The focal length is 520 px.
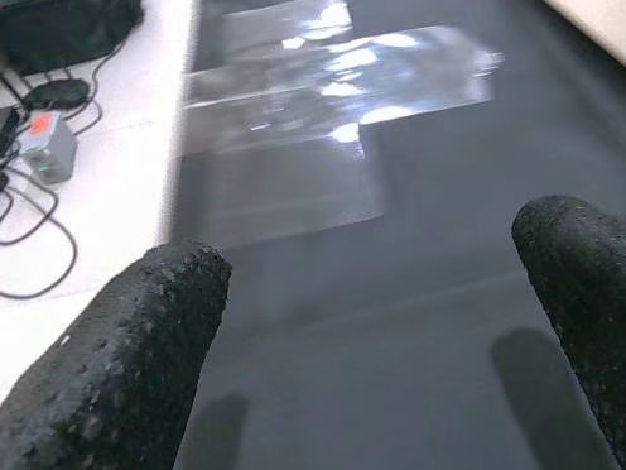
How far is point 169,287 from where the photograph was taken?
7.9cm

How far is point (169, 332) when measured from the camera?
2.97 inches

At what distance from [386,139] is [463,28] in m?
0.08

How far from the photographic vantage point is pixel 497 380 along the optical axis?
0.13 metres

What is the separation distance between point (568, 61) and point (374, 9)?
0.333ft

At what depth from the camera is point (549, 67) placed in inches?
7.92

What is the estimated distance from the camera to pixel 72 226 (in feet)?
3.66

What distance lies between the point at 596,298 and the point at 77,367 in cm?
7.2

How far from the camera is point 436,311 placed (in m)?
0.15

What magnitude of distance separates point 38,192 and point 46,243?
0.17 metres

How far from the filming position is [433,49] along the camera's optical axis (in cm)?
22.1

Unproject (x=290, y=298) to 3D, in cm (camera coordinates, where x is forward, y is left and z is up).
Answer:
(16.2, 0.7, -2.0)

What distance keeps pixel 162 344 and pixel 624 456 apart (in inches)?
2.61

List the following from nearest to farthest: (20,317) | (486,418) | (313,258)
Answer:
(486,418)
(313,258)
(20,317)

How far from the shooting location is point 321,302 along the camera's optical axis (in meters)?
0.16

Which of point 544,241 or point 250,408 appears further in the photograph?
point 250,408

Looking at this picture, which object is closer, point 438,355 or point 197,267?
point 197,267

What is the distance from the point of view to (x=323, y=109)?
0.21 metres

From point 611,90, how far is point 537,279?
132 millimetres

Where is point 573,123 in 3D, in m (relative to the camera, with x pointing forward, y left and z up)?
(0.180, -0.096, 0.041)

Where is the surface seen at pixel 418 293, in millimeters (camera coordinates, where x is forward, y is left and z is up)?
(151, -31, -17)

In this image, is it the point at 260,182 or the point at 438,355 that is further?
the point at 260,182

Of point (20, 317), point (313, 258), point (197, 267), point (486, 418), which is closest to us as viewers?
point (197, 267)
